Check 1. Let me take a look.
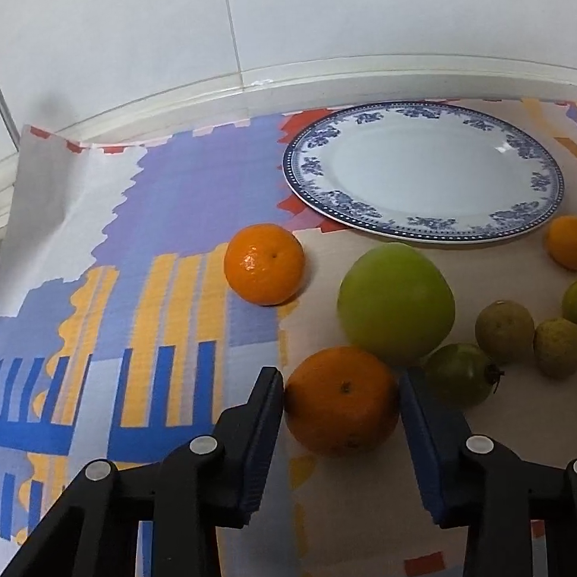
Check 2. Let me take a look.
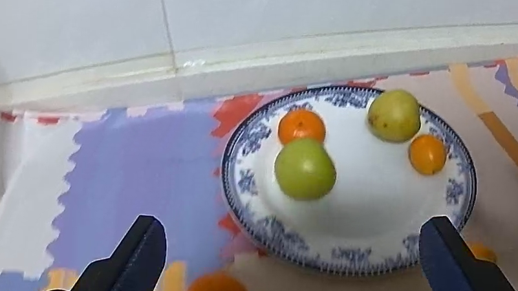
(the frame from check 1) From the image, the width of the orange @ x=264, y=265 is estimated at 39mm.
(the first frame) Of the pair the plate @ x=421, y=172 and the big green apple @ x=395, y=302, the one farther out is the plate.
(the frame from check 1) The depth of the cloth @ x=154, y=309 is 187mm.
